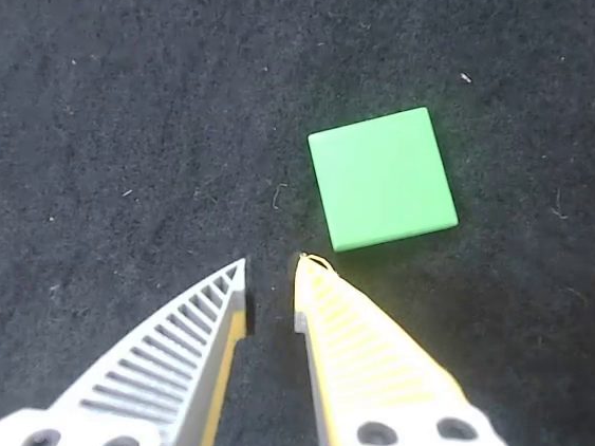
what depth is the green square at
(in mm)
Looks like 135 mm.
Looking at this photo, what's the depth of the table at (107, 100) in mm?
Roughly 162 mm from the viewpoint.
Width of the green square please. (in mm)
Roughly 35 mm.
